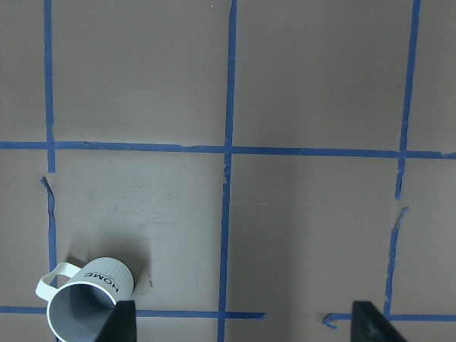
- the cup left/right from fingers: left by 191 millimetres
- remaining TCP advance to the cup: 297 millimetres
